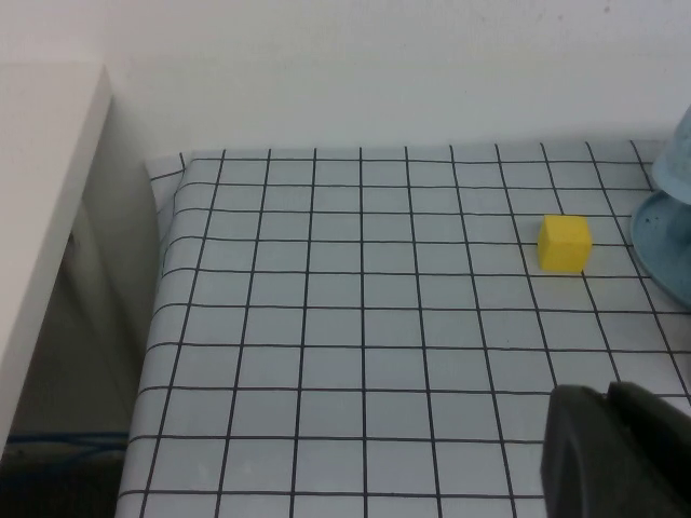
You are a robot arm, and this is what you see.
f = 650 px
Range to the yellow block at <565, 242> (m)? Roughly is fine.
0.59 m
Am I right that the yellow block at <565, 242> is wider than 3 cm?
yes
